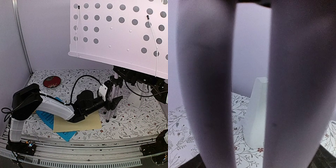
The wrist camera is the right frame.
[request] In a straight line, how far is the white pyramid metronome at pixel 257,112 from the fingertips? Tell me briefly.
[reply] My estimate: 0.204 m.
